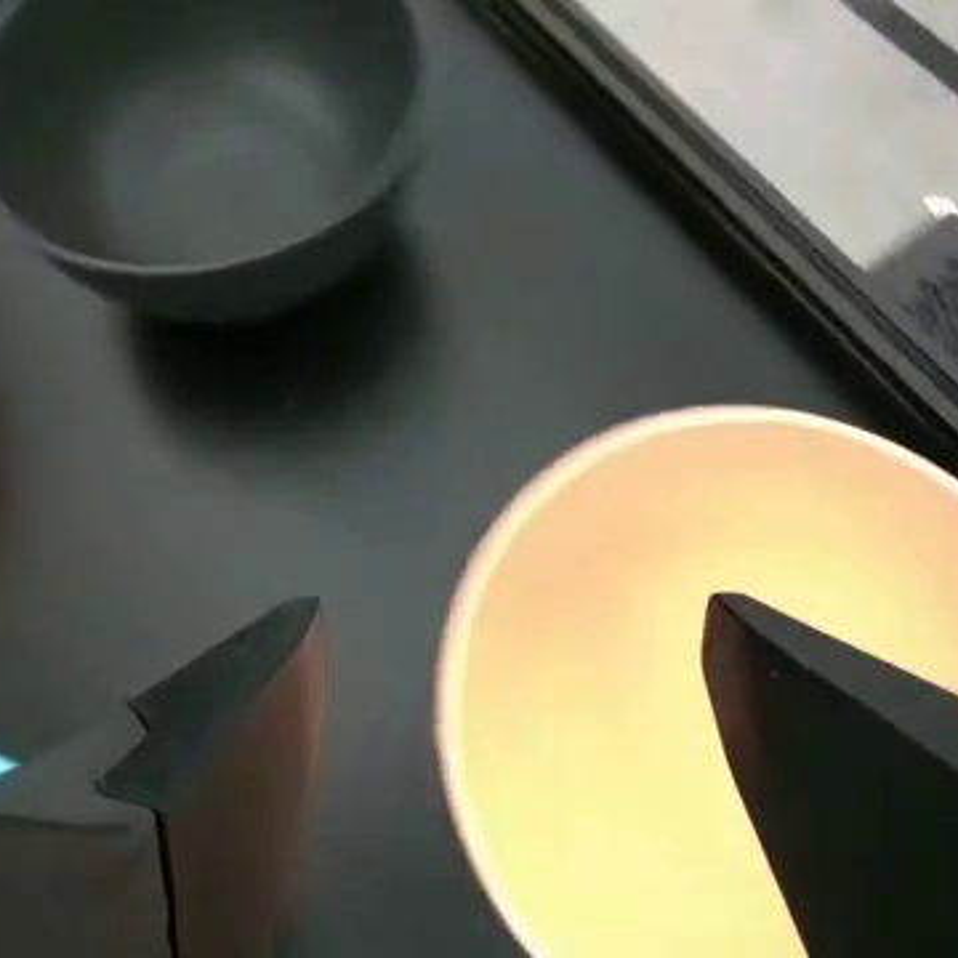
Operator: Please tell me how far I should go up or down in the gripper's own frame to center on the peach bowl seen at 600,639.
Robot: 6.6 centimeters down
